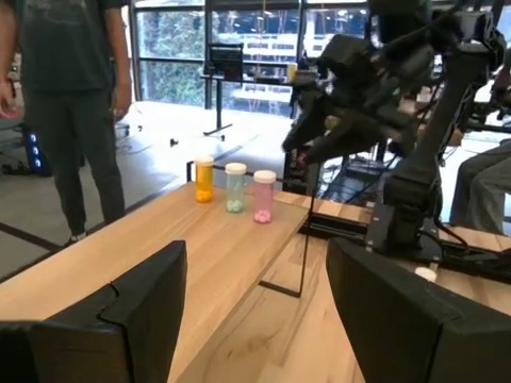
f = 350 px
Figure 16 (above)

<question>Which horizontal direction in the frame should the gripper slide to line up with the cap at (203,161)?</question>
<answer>Left.</answer>
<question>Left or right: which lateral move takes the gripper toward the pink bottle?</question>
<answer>Right.</answer>
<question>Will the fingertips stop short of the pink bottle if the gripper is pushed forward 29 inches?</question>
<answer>No.</answer>
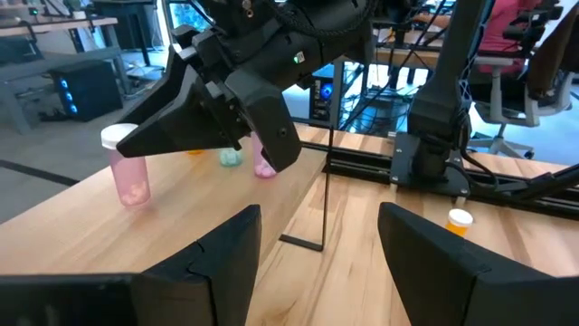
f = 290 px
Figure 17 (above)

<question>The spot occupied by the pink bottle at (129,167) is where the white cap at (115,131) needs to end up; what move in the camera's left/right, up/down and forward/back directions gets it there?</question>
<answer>Right 0.1 inches, down 1.0 inches and forward 0.6 inches.</answer>
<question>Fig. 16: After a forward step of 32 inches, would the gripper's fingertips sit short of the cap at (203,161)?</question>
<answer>No.</answer>
